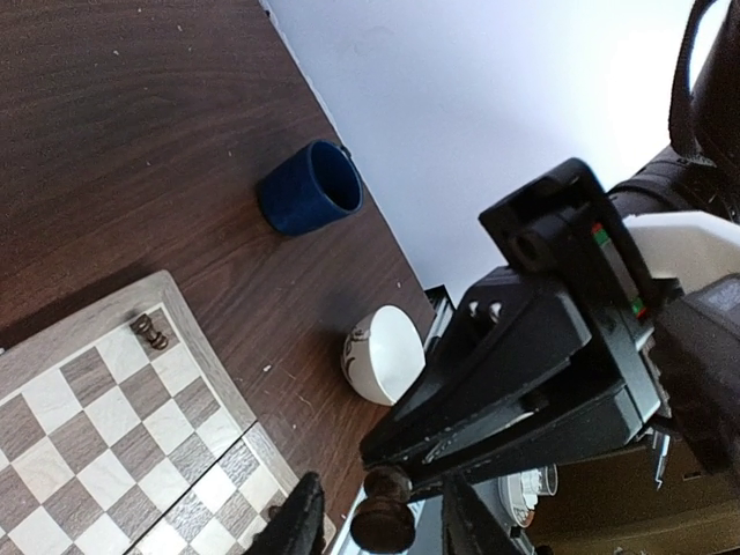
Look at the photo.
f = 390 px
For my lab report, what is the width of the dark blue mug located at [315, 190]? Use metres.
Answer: 0.081
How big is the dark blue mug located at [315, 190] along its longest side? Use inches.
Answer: 4.5
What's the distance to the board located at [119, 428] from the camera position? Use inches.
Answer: 8.0
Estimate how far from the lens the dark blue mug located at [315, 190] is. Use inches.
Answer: 14.5
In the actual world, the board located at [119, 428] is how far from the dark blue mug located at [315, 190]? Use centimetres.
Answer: 27.0
